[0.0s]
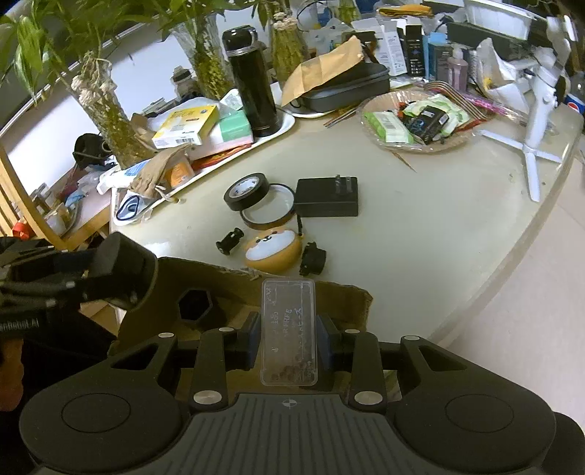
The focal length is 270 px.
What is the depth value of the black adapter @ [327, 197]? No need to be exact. ~14 inches
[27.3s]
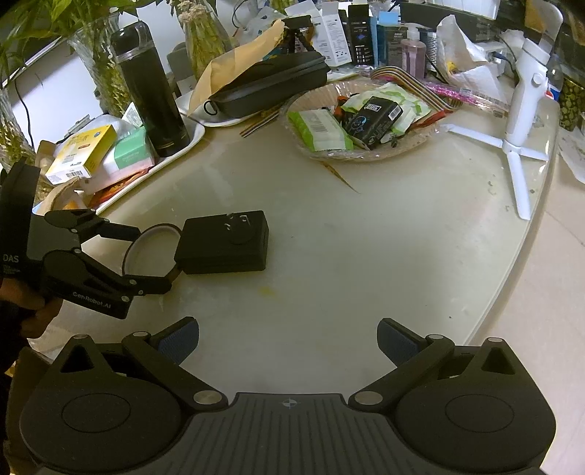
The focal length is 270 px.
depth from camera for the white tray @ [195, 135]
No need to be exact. ~17 inches
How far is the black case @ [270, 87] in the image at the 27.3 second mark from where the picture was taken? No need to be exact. ~15 inches
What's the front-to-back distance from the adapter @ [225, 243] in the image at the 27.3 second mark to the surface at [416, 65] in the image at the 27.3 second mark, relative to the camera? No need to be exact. ~7 inches
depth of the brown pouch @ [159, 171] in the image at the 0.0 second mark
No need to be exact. ~17 inches
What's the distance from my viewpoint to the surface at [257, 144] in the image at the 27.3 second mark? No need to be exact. ~15 inches
